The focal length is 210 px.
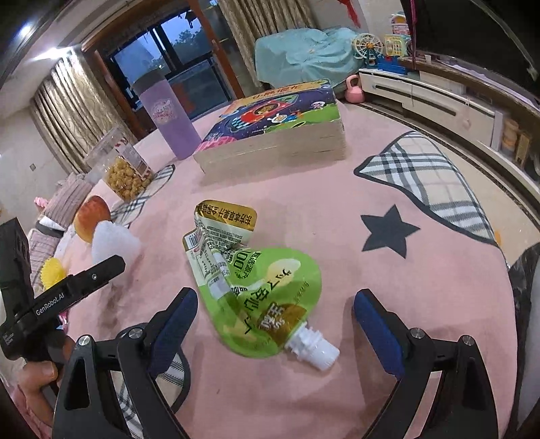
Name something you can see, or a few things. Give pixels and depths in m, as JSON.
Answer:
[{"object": "green drink pouch", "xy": [257, 290], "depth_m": 0.106}, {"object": "picture book", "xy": [273, 135], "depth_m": 0.199}]

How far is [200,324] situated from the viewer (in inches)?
5.40

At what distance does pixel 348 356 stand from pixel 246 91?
9.057 feet

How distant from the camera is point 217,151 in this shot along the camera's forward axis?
8.83 inches

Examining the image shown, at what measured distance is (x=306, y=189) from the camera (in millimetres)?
185

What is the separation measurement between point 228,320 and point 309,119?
197mm

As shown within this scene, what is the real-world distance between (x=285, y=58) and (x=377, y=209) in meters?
1.92

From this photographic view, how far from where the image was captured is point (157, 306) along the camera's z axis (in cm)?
15.9

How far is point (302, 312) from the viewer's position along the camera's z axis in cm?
10.1

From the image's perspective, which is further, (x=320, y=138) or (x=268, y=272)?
(x=320, y=138)

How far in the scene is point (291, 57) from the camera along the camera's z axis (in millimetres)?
1315

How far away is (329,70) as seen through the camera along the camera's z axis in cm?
121.3

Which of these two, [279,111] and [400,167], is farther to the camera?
[279,111]

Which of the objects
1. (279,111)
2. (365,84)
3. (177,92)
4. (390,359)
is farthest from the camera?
(177,92)

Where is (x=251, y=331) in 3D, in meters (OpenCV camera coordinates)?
(-0.014, 0.063, 0.121)

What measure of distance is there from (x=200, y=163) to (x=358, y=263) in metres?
0.22

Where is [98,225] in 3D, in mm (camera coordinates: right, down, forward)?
(-210, -8, 181)

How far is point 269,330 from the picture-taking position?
10.6 centimetres
